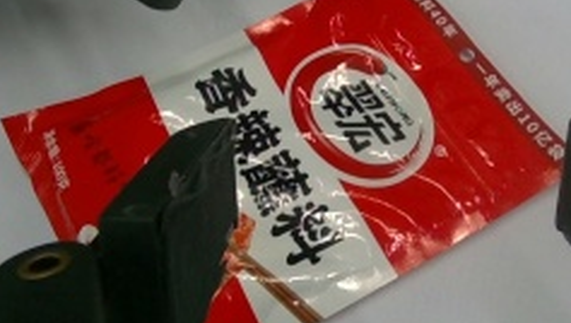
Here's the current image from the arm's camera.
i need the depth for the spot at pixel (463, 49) I'd estimate 263mm.
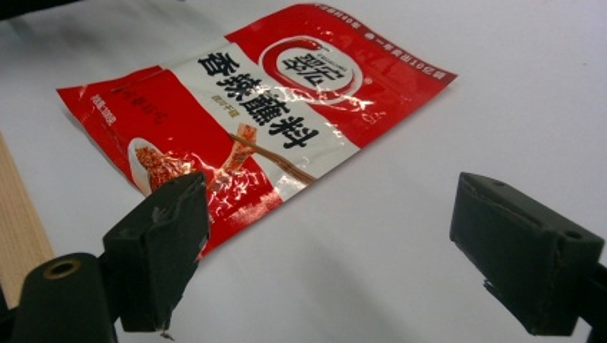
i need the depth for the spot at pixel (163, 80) I'd estimate 208mm.
